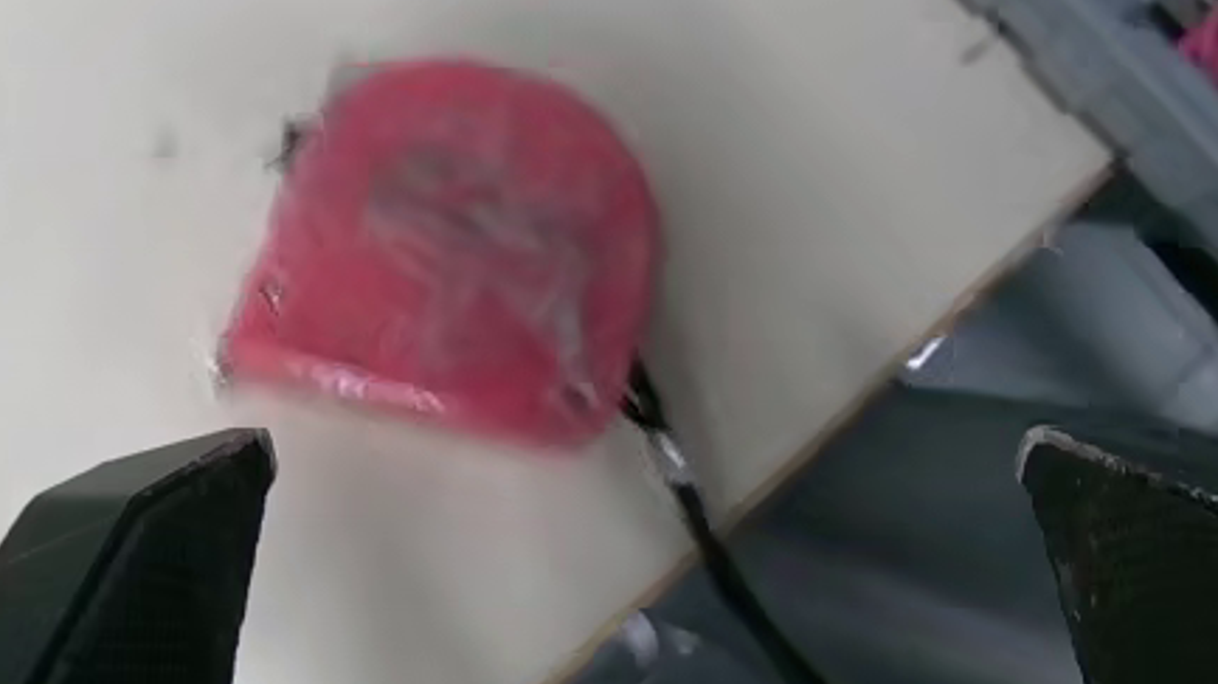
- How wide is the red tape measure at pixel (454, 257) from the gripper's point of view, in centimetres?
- ~5.7 centimetres
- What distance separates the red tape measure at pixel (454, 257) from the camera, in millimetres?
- ~162 millimetres
